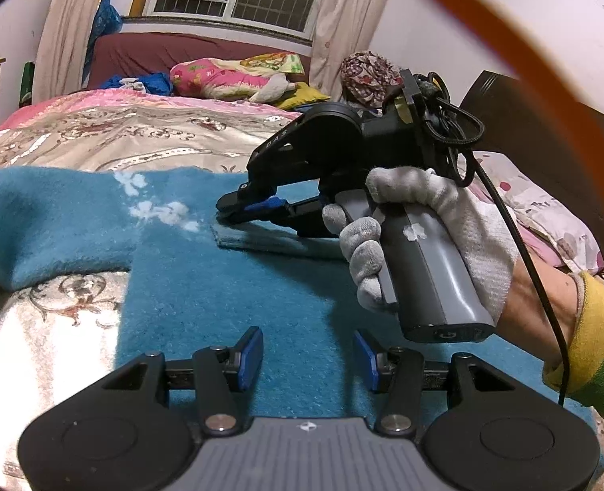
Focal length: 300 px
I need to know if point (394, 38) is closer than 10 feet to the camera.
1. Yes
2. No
1.
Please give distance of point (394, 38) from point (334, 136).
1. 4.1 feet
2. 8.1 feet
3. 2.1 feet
2.
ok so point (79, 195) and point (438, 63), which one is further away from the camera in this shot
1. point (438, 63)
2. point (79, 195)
1.
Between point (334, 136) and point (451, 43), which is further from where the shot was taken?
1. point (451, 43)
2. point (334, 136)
1.
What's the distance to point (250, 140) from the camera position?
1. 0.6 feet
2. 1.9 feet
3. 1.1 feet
2.
